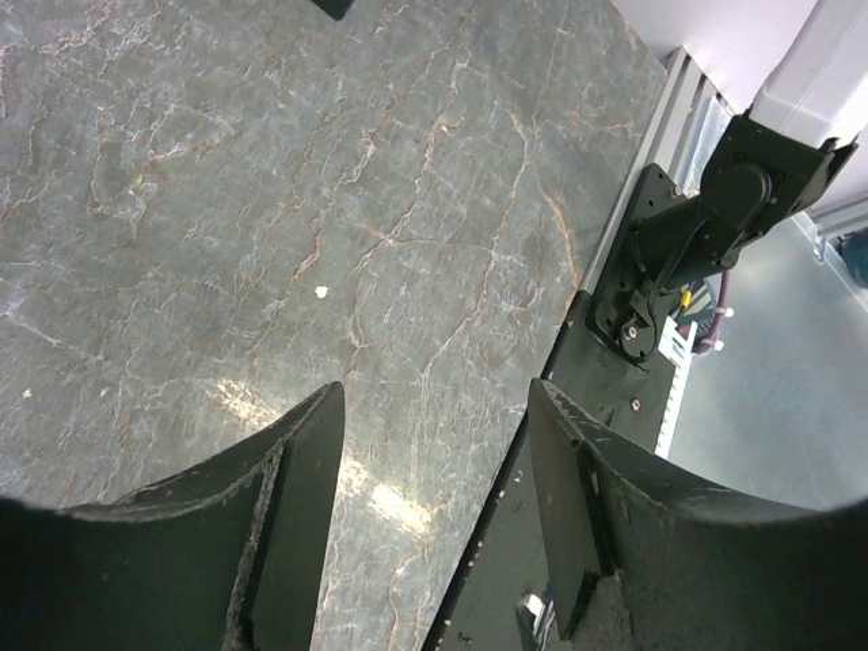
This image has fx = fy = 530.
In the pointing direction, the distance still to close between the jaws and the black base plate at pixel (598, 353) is 15.6 centimeters.
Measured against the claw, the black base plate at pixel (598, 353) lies right.
